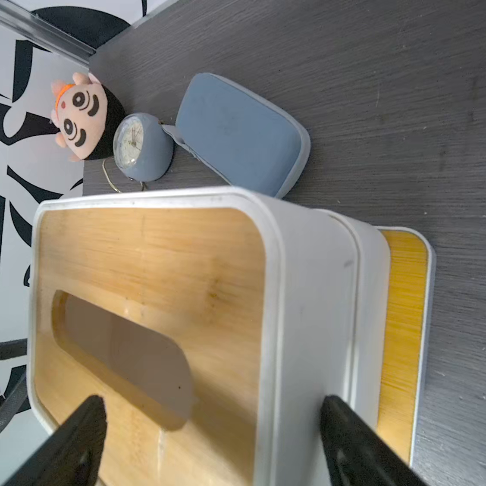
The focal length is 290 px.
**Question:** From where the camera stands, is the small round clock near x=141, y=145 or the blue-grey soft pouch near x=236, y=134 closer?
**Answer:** The blue-grey soft pouch.

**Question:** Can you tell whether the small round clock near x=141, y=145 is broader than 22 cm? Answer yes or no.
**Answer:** No.

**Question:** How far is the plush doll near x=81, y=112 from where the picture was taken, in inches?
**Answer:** 17.1 in.

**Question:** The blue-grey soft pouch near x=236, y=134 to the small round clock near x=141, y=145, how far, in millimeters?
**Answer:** 149 mm.

